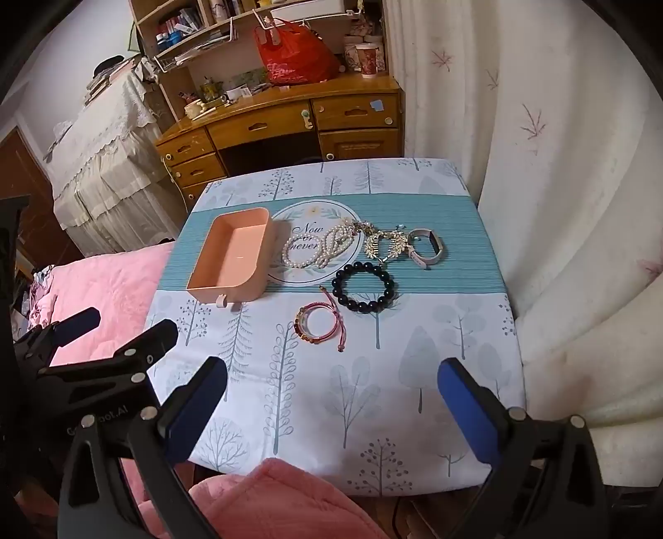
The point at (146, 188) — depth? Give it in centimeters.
102.5
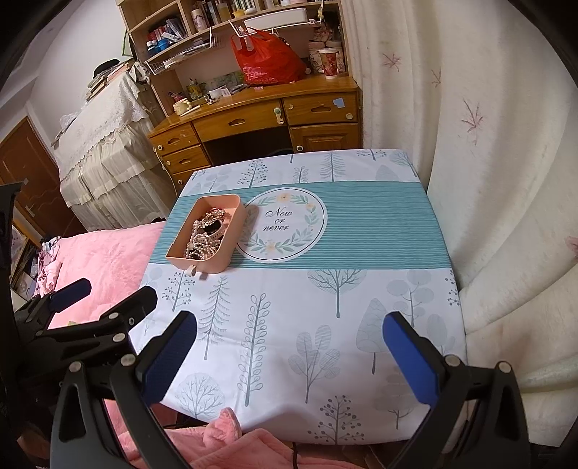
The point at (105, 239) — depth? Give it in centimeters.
79.9
